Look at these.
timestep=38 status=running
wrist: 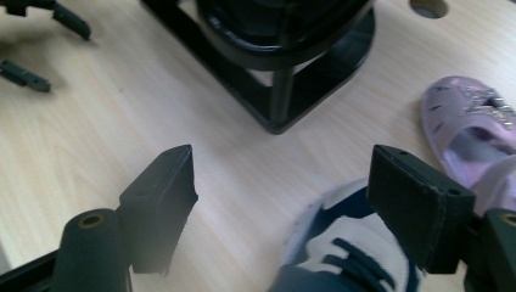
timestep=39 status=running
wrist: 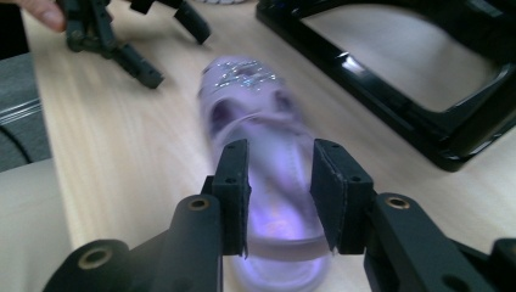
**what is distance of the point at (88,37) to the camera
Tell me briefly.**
Relative to the camera, the point at (88,37) sits at a depth of 8.1 inches.

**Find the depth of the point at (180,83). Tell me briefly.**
In this image, the depth of the point at (180,83) is roughly 9.8 inches.

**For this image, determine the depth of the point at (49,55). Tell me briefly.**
The point at (49,55) lies at roughly 10.9 inches from the camera.

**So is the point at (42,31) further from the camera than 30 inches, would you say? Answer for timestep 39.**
no

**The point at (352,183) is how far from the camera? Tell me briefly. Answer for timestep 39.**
The estimated depth of the point at (352,183) from the camera is 2.8 inches.

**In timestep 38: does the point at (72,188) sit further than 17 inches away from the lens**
no

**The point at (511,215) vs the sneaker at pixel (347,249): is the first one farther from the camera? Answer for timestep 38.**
no

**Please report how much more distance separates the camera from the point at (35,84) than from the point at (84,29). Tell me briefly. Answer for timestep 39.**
Relative to the point at (84,29), the point at (35,84) is further back by 36.7 inches.

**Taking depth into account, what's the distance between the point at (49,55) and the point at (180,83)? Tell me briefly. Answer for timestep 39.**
Measured point to point, the point at (49,55) and the point at (180,83) are 6.1 inches apart.

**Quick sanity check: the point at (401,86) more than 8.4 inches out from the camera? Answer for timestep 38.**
yes

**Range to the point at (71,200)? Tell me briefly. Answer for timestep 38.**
Measured from the camera, the point at (71,200) is 9.1 inches away.

